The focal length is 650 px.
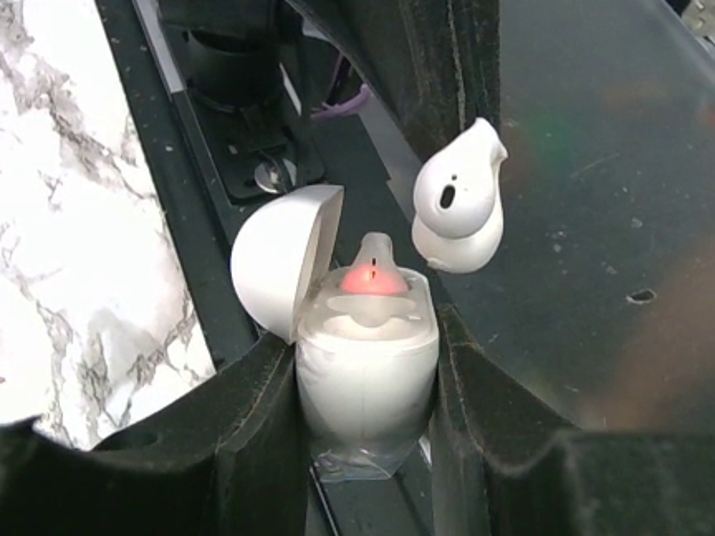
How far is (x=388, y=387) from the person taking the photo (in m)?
0.099

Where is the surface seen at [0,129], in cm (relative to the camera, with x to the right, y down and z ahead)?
(-23.7, -9.2, 44.2)

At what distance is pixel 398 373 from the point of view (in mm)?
99

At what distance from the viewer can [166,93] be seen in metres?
0.482

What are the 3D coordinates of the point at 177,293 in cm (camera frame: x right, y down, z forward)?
(-10.8, 1.5, 40.2)

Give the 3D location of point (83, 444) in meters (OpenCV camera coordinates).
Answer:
(-0.143, 0.092, 0.352)

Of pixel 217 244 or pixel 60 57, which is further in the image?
pixel 60 57

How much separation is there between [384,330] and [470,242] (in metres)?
0.020

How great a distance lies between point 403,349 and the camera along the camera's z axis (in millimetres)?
100

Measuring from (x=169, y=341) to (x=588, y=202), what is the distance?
0.319 metres

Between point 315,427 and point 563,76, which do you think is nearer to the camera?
point 315,427

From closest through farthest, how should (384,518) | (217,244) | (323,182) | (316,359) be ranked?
1. (316,359)
2. (384,518)
3. (217,244)
4. (323,182)

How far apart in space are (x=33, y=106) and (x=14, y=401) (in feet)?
0.691

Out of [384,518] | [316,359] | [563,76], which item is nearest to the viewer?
[316,359]

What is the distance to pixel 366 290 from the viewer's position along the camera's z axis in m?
0.129

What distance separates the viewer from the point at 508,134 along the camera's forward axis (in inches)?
20.13

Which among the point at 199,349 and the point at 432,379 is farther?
the point at 199,349

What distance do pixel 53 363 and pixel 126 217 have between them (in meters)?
0.102

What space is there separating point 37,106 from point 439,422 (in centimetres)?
44.3

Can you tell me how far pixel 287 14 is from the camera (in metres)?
0.377

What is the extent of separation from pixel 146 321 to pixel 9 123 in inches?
7.01

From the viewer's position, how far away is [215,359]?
0.391 m

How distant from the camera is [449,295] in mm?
429
